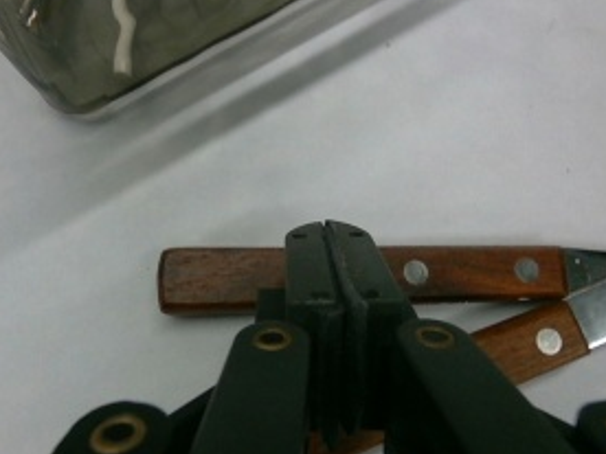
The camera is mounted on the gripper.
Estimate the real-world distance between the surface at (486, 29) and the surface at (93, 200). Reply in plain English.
Approximately 4.9 in.

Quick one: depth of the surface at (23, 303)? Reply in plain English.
4.7 in, roughly.

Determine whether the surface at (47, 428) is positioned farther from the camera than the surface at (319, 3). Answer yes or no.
No.

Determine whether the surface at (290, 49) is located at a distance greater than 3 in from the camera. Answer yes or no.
Yes.

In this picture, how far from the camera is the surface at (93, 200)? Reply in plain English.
I'd estimate 5.0 in.

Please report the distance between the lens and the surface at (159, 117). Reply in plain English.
Depth: 5.2 in.

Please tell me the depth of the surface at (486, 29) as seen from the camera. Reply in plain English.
Close to 5.7 in.

